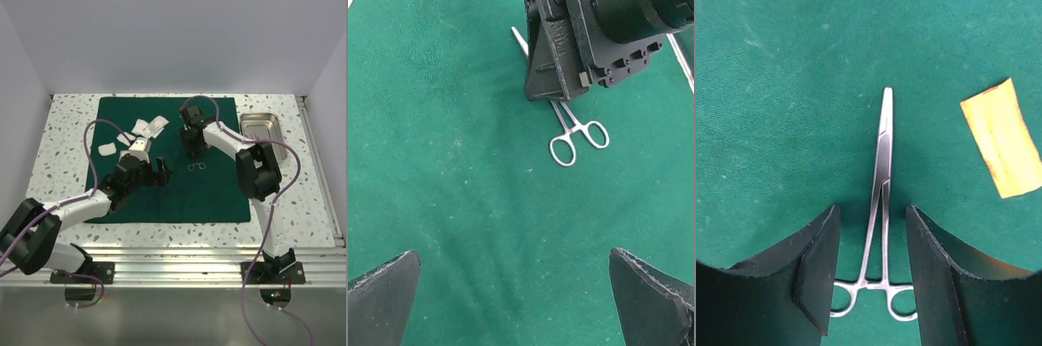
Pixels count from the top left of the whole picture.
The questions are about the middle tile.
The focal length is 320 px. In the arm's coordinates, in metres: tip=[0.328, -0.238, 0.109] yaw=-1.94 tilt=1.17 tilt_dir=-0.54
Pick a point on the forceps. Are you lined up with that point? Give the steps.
Forceps: pixel (575, 129)
Where the gripper would land if lowered straight down: (473, 271)
Gap right in the image ≈ 0.089 m
Gap up in the image ≈ 0.131 m
Image right, in the arm's axes = (cos(yaw), sin(yaw)) = (cos(-1.94), sin(-1.94)) = (-0.361, -0.933)
Image up, in the arm's axes = (-sin(yaw), cos(yaw)) = (0.933, -0.361)
Move = gap right · image right + gap up · image up = 0.089 · (-0.361, -0.933) + 0.131 · (0.933, -0.361) = (0.090, -0.130) m
Target = tip + move = (0.328, -0.238) + (0.090, -0.130) = (0.418, -0.368) m
Length of the move = √(0.090² + (-0.130)²) = 0.158 m
Lined up (within 0.02 m)? 0.158 ≥ 0.02, so no
